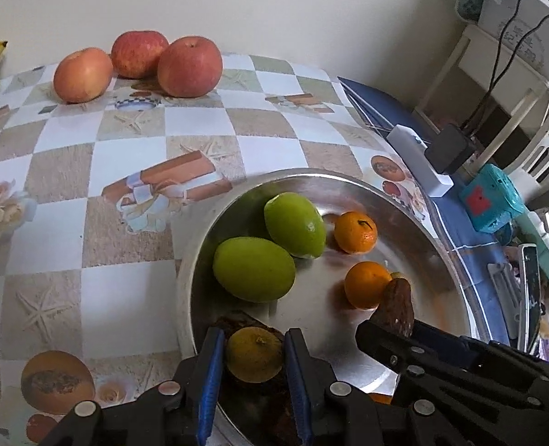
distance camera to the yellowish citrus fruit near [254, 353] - 10.2 cm
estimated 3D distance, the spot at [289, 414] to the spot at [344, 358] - 6.9 cm
